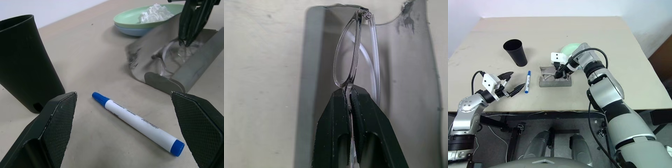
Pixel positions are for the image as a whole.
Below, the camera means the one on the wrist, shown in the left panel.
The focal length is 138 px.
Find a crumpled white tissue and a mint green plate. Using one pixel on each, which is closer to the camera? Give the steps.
Crumpled white tissue: at (154, 12), depth ≈ 30.7 cm
Mint green plate: at (131, 19), depth ≈ 39.5 cm
Comparison: 30.7 < 39.5
Closer: crumpled white tissue
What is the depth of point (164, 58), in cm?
20.7
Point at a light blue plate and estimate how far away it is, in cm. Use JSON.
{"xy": [134, 31], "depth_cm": 29.5}
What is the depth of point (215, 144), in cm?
5.9
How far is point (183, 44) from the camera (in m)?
0.22
